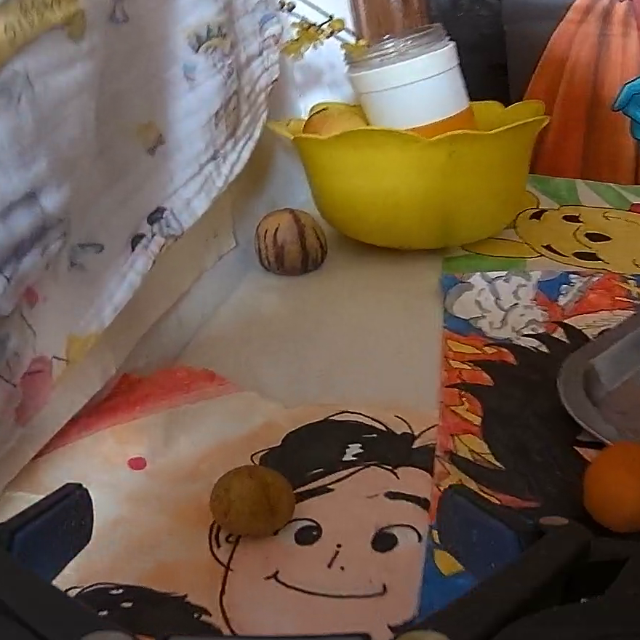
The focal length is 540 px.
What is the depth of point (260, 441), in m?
0.232
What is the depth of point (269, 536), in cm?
18.6
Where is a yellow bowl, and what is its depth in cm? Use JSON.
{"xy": [412, 191], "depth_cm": 33.3}
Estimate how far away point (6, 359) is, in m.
0.141
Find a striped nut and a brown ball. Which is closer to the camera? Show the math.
Striped nut: pixel (290, 238), depth ≈ 36.8 cm
Brown ball: pixel (251, 498), depth ≈ 18.0 cm
Compare the depths: 18.0 < 36.8
Answer: brown ball
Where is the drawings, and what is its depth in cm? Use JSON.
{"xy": [345, 453], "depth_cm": 22.0}
